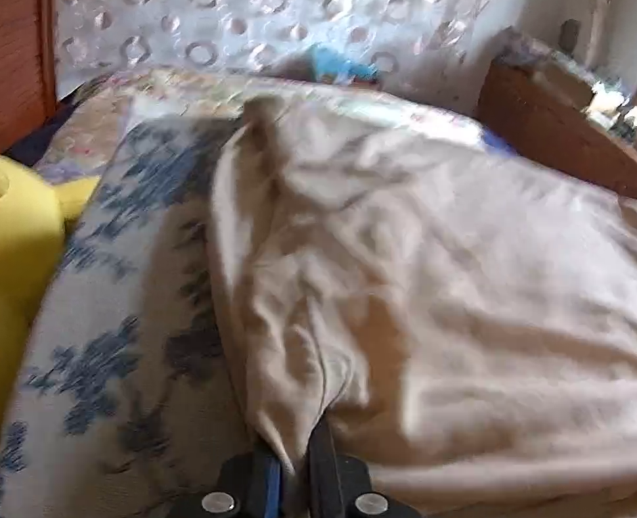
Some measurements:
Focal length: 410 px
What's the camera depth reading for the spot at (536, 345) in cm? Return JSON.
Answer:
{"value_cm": 17.1}
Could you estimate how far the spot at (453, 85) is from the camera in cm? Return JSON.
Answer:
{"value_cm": 202.7}
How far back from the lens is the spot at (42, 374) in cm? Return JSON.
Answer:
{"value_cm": 11.9}
